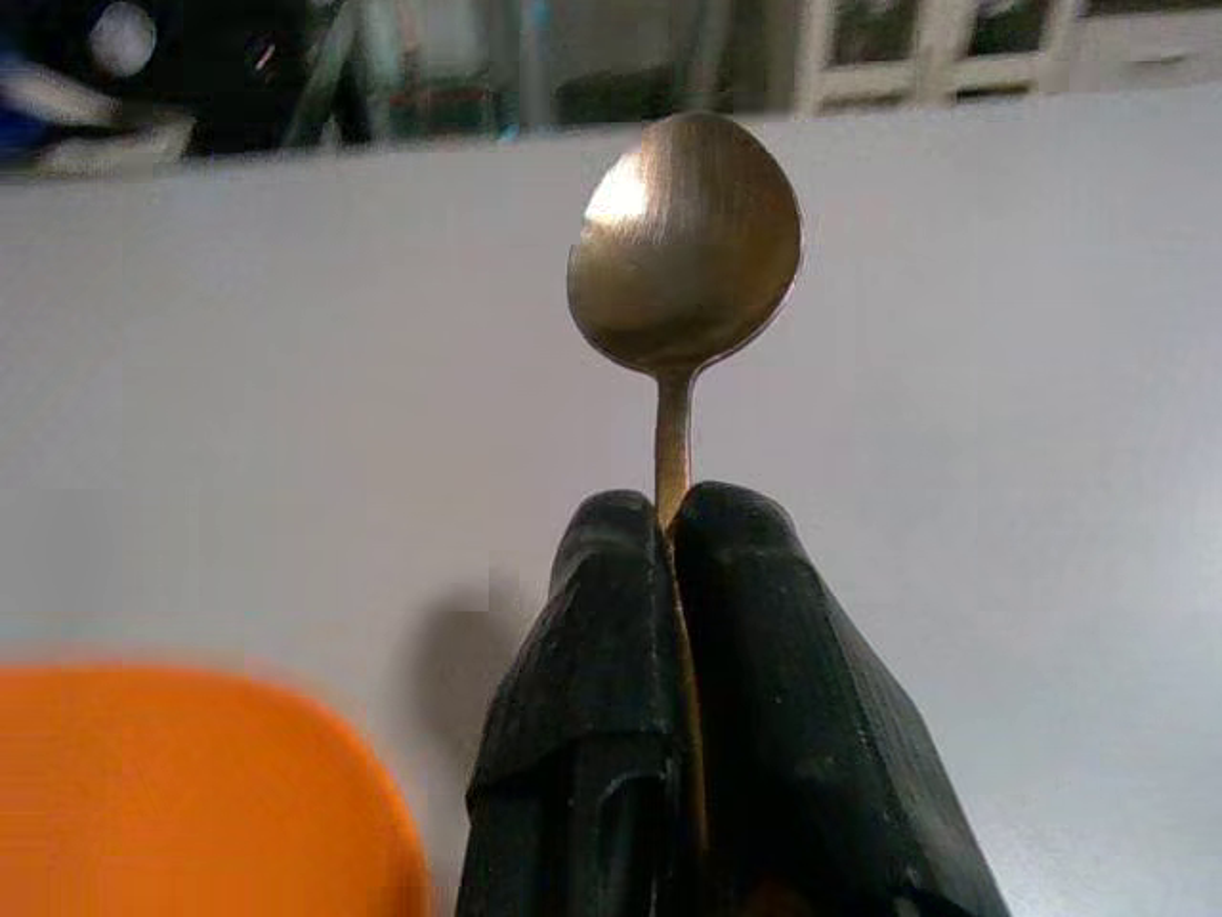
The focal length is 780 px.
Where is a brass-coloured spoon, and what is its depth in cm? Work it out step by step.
Position in the image: (682, 249)
Opposite edges: (569, 259), (741, 347)
Size in the image = √((741 − 569)² + (347 − 259)²) = 193 px
Actual size ≈ 3.4 cm
Distance = focal length × actual size ÷ size in the image = 780 × 3.4 ÷ 193 = 13.7 cm
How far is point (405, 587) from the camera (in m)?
0.20
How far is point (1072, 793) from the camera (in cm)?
14.4
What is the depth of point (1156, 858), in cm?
13.5
